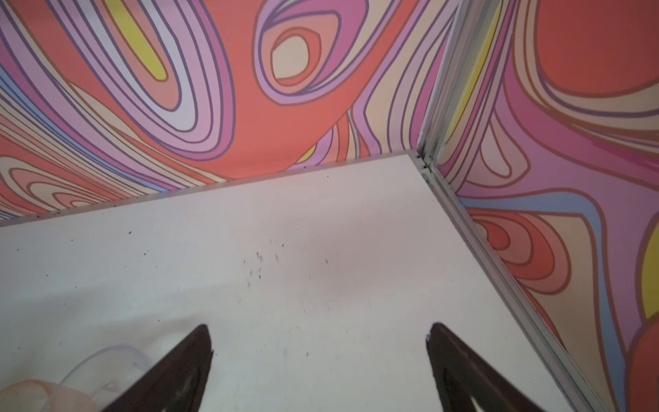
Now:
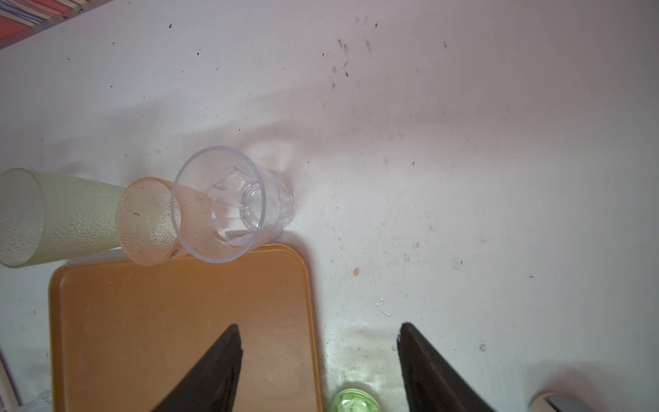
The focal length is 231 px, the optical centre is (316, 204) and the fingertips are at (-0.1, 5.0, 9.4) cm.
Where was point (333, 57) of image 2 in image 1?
[251, 264]
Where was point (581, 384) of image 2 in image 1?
out of view
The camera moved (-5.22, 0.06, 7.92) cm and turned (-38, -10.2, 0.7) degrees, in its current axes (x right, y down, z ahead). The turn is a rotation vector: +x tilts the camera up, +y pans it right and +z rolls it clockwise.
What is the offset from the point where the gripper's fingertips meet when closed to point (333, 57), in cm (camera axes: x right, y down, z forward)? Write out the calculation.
Same point in image 1: (251, 264)
Lens distortion: small, but non-square pixels can throw off triangulation
Estimated depth ~ 24.9 cm
Right of the camera ~ 1.9 cm
Down from the camera ~ -14.9 cm
Offset = (right, down, depth) - fingertips = (1.9, -14.9, 24.9) - (-0.1, 5.0, 9.4) = (2.0, -19.9, 15.5) cm
Would the fingertips close on that exact spot? no
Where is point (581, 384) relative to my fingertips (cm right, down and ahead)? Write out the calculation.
Same point in image 1: out of view, so can't triangulate
Estimated depth ~ 19.0 cm
Right of the camera ~ 21.9 cm
Down from the camera ~ 13.8 cm
Offset = (right, down, depth) - fingertips = (21.9, 13.8, 19.0) - (-0.1, 5.0, 9.4) = (22.0, 8.8, 9.6) cm
Would the fingertips close on that exact spot? no
